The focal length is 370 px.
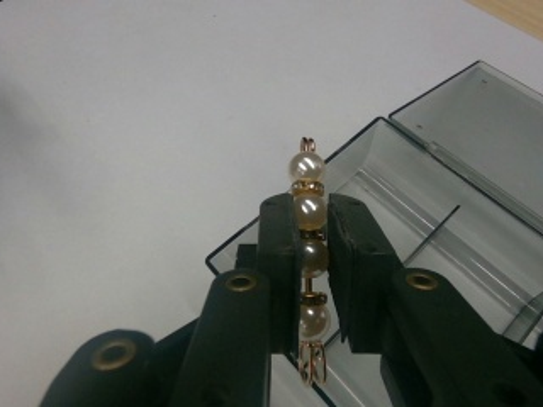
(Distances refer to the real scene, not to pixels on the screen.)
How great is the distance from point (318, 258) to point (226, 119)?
0.190 m

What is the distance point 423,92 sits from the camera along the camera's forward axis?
26.6 cm

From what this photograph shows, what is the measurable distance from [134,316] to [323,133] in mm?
163

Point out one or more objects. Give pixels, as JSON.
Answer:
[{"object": "pearl strand", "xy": [309, 211]}, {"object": "open clear box", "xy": [464, 246]}]

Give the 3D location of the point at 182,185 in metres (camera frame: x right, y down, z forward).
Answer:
(-0.057, -0.011, 0.237)

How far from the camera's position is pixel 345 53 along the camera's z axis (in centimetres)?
28.8

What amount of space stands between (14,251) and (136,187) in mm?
79

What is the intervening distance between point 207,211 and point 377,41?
0.194m

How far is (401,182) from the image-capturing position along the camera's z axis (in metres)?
0.228

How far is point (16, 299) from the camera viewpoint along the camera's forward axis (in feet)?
0.679

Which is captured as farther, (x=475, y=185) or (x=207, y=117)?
(x=207, y=117)

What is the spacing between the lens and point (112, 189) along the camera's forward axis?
0.238 metres

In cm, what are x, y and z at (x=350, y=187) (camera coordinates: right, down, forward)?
(4.9, -1.0, 22.9)

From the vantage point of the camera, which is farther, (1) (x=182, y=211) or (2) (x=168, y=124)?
(2) (x=168, y=124)

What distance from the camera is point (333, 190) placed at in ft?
0.741

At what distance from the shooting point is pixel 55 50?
306mm

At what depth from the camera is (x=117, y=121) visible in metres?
0.266

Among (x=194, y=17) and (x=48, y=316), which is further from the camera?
(x=194, y=17)
